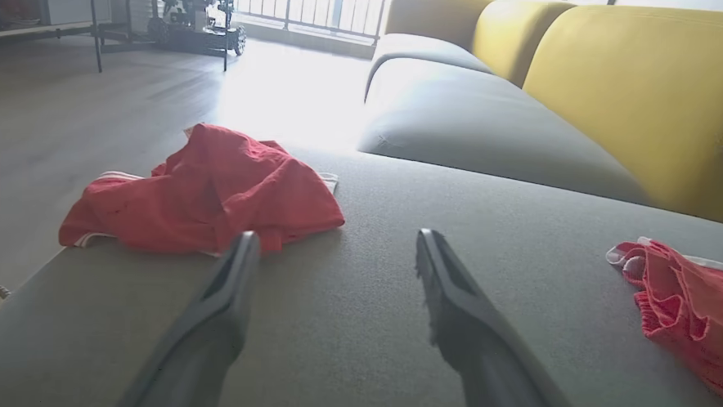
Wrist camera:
(1) Work out how much farther the yellow backrest at pixel (x=671, y=86) lies from the camera than the surface at (x=524, y=203) does.
(1) 0.10 m (2) 0.34 m (3) 0.05 m (4) 0.18 m
Solution: 2
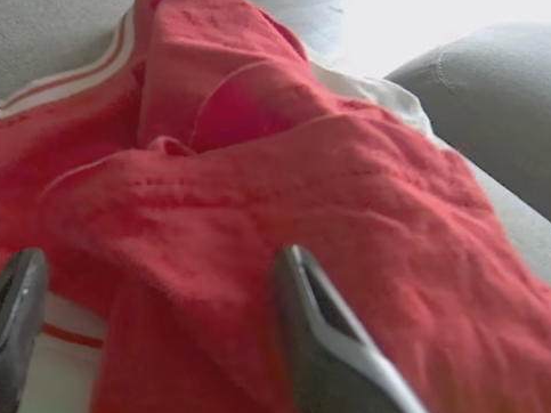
(2) Work out how much farther the surface at (x=418, y=41) lies from the camera than the surface at (x=275, y=164) does.
(1) 1.25 m (2) 2.60 m
Solution: 1
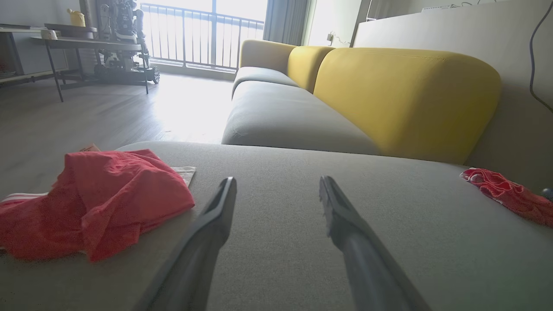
(3) Work out how much farther the surface at (x=418, y=17) lies from the camera than the surface at (x=303, y=250) does.
(1) 1.74 m (2) 0.19 m (3) 0.83 m (4) 0.40 m
Solution: 3
